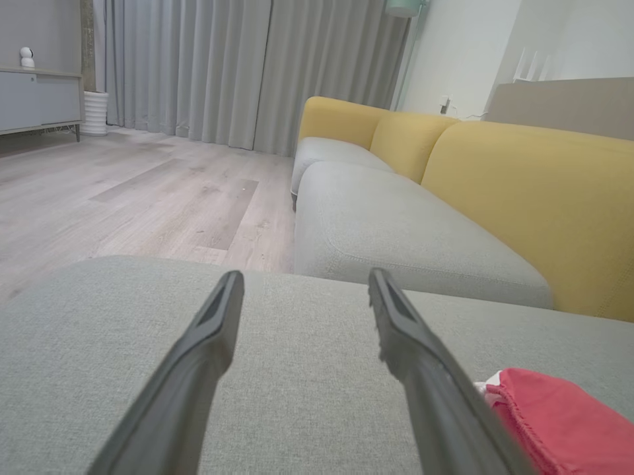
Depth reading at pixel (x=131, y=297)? 351mm
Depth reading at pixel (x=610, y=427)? 233mm
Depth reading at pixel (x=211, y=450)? 204mm
